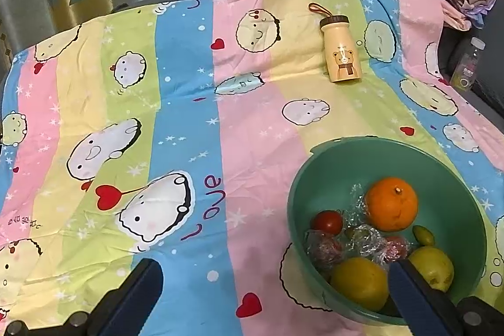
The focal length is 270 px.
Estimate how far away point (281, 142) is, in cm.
40.6
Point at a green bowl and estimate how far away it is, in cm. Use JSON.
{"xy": [337, 165], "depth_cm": 29.6}
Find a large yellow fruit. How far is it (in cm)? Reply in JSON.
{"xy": [435, 266], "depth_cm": 21.8}
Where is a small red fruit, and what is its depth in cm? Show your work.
Pixel: (327, 221)
Edge pixels: (314, 217), (342, 225)
Apparent size = sqrt((342 - 314)^2 + (225 - 217)^2) = 29 px
Physical size ≈ 3.2 cm
Depth = focal length * physical size / apparent size = 270 * 3.2 / 29 = 29.8 cm
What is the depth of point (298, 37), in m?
0.512
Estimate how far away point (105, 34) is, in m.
0.422
